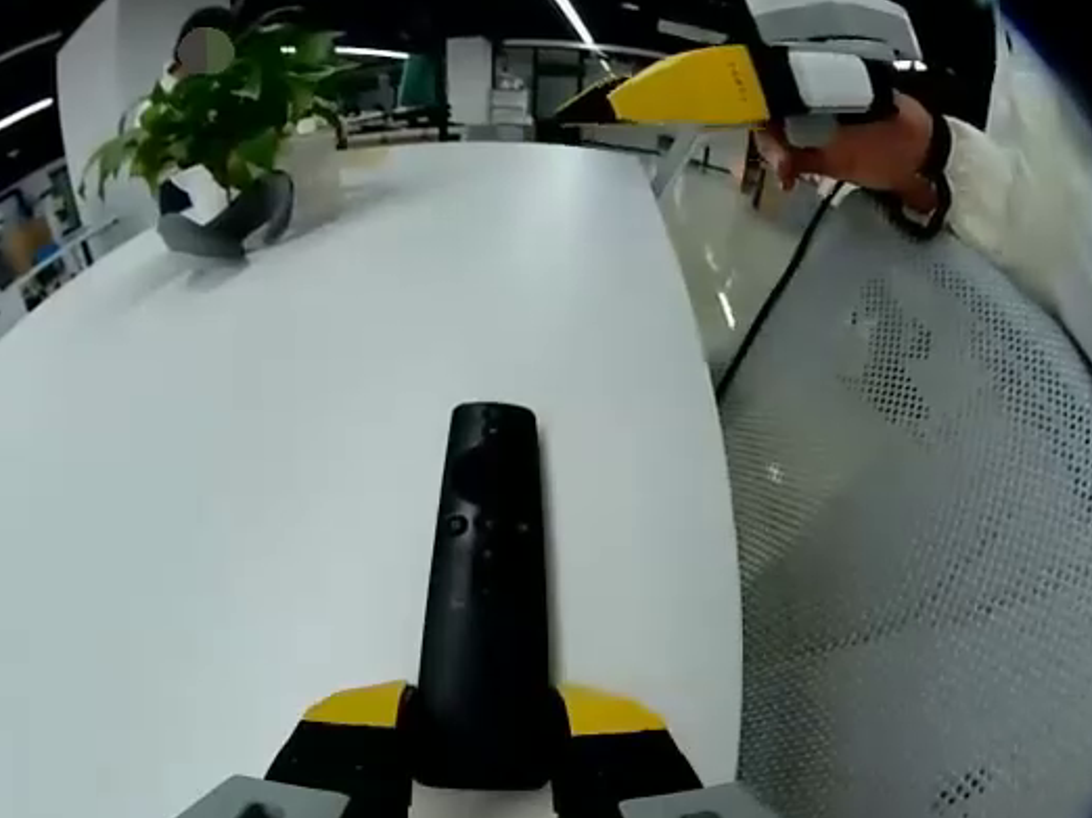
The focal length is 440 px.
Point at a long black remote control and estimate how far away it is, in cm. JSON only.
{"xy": [486, 699], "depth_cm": 10.0}
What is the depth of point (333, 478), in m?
0.18
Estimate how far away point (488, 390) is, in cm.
22.0
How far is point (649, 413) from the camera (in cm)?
21.0
